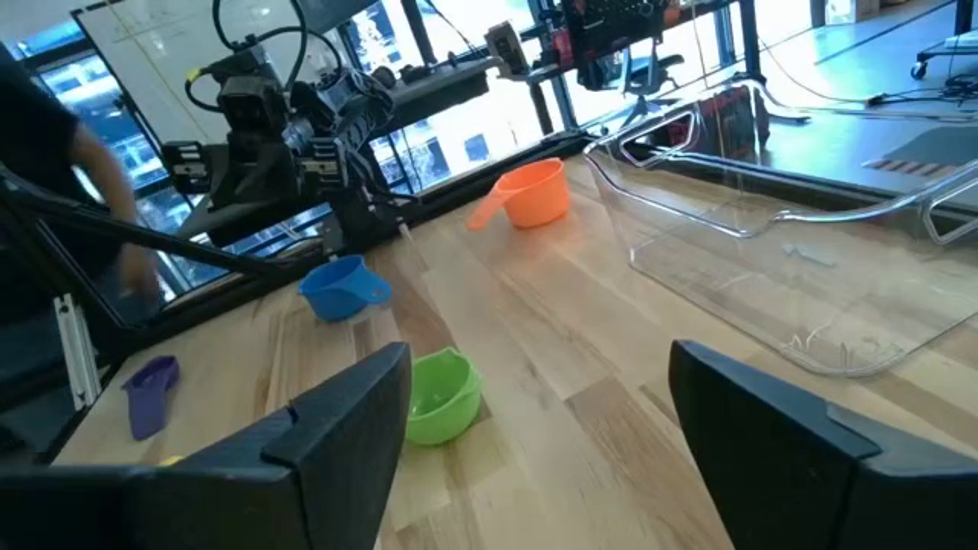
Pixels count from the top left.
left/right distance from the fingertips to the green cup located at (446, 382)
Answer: Looks like 4.8cm to the left.
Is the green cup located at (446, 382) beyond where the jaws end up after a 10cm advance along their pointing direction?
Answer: Yes
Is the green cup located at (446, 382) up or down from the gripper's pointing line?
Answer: Shift down.
